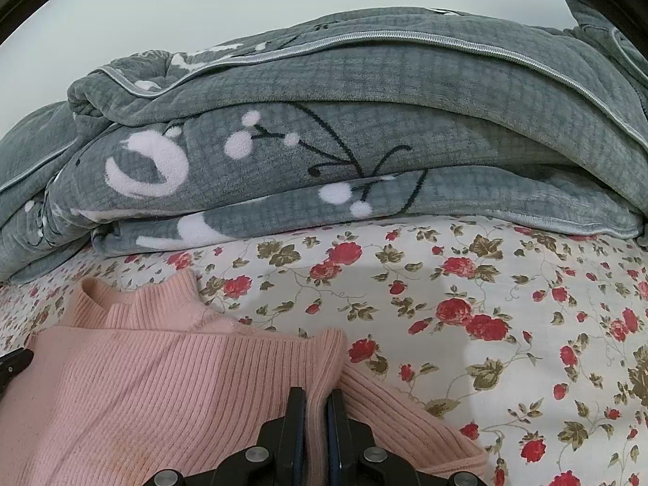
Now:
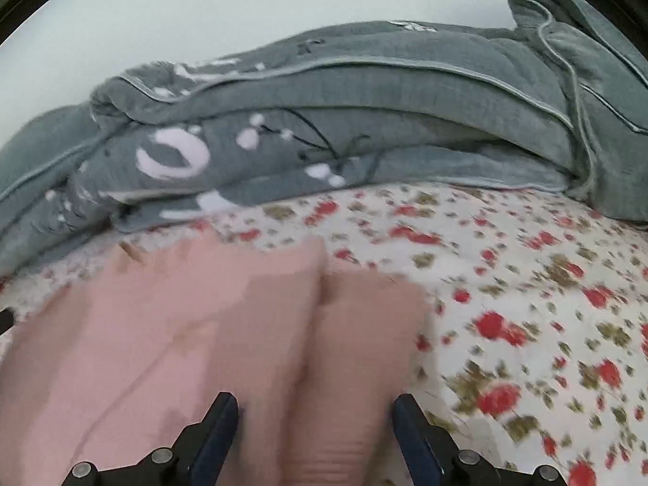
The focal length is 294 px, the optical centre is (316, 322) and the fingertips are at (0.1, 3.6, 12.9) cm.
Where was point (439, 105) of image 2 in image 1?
[512, 111]
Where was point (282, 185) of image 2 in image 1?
[285, 212]
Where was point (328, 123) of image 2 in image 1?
[351, 125]
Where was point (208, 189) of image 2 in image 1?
[191, 212]
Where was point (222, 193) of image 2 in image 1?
[208, 219]
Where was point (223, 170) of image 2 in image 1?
[207, 188]
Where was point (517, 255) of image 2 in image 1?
[601, 354]
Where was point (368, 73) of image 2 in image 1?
[411, 55]
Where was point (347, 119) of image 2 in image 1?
[378, 120]
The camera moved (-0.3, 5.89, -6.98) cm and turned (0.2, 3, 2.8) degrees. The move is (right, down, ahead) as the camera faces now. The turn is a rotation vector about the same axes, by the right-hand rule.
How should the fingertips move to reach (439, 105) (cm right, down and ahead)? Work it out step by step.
Match in image 1: (512, 111)
Lens distortion: too large to triangulate
Depth by eye ≈ 19.2 cm
Right of the camera ≈ 11.0 cm
Down from the camera ≈ -19.5 cm
Offset = (right, down, depth) - fingertips = (11.0, -19.5, 19.2) - (0.1, 3.6, 12.9) = (10.9, -23.1, 6.3) cm
Would the fingertips close on that exact spot? no
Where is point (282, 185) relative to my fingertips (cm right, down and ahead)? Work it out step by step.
Match in image 1: (285, 212)
Lens distortion: too large to triangulate
Depth by eye ≈ 26.7 cm
Right of the camera ≈ -3.4 cm
Down from the camera ≈ -13.5 cm
Offset = (right, down, depth) - fingertips = (-3.4, -13.5, 26.7) - (0.1, 3.6, 12.9) = (-3.5, -17.1, 13.8) cm
Would the fingertips close on that exact spot? no
